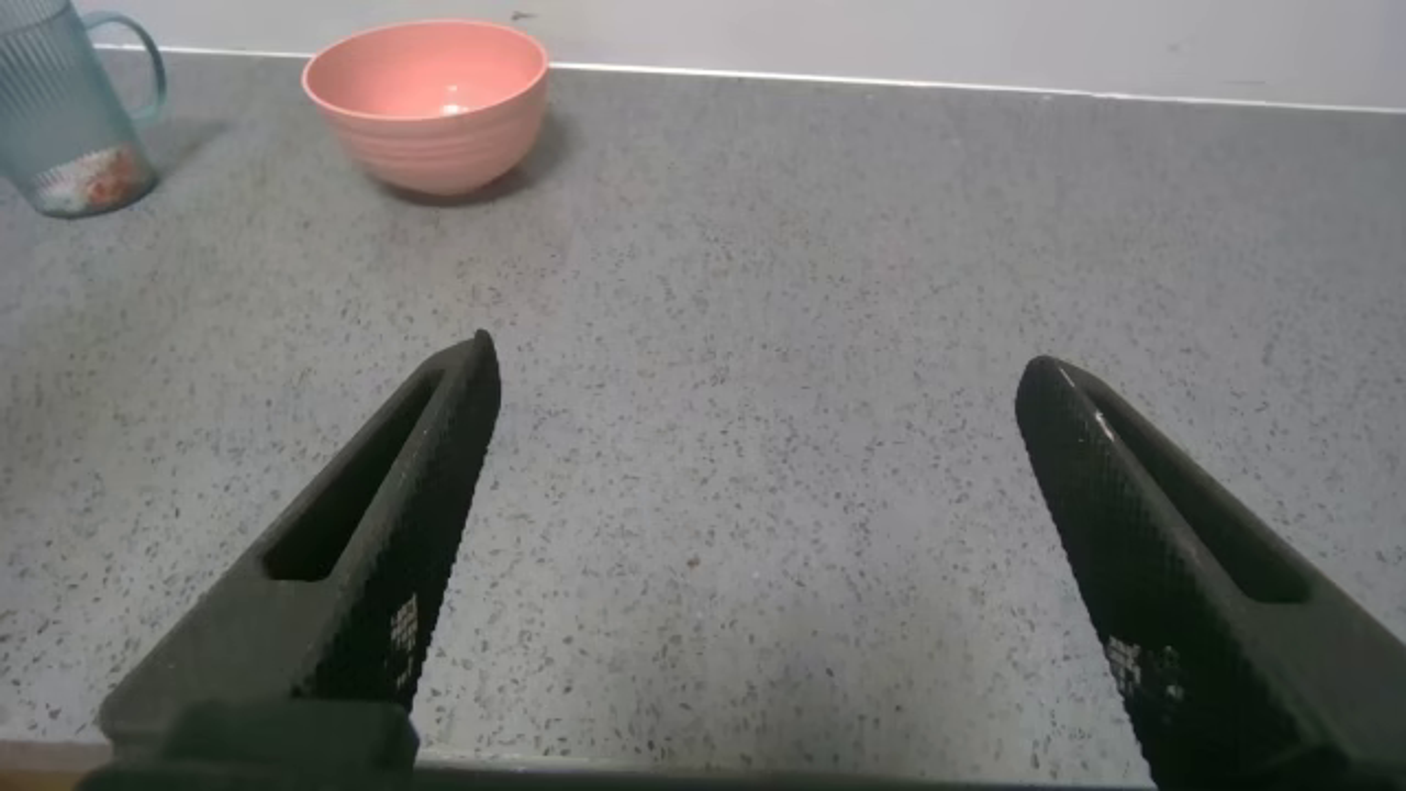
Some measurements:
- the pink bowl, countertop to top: 3 in
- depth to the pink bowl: 20 in
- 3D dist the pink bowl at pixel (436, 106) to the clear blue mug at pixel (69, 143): 8 in
